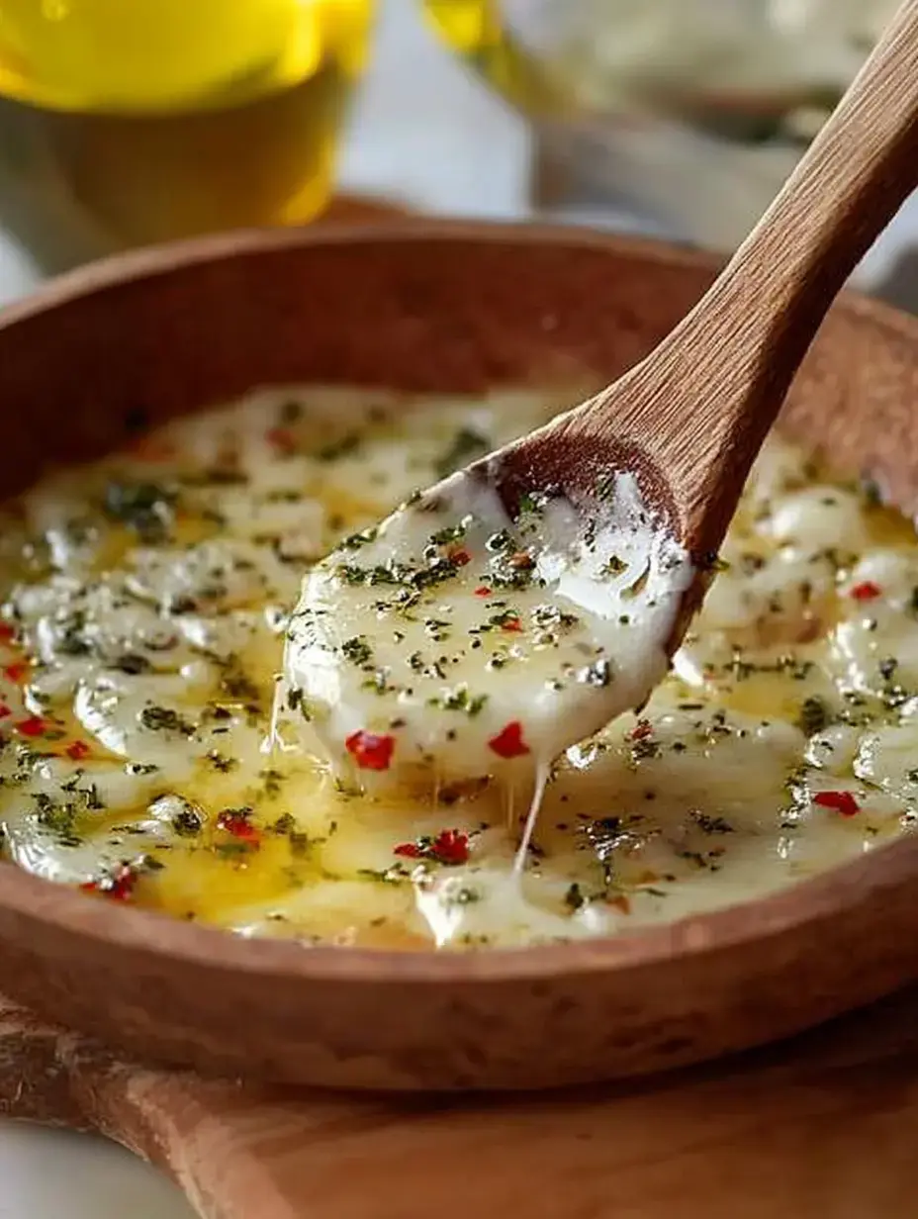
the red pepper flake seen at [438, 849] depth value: 44.4 cm
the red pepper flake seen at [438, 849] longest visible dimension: 1.1 cm
